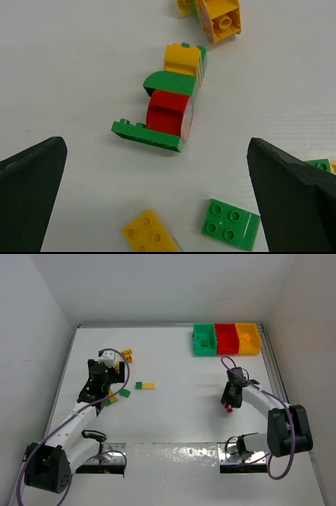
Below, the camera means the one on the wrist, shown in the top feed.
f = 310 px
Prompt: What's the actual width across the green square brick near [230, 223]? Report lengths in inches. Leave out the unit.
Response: 1.2

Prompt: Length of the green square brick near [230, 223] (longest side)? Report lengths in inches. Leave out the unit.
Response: 1.8

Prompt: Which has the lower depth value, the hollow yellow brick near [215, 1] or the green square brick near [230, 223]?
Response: green square brick

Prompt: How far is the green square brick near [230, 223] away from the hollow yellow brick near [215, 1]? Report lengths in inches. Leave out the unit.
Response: 8.3

